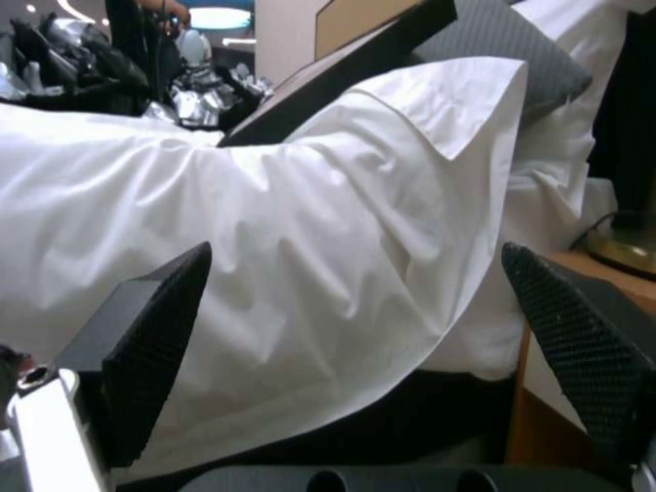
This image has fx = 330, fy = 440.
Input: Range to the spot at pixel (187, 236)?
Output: Roughly 29.7 centimetres.
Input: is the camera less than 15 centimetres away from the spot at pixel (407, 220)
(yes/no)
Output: no
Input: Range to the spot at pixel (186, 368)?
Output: Its depth is about 29.4 centimetres.
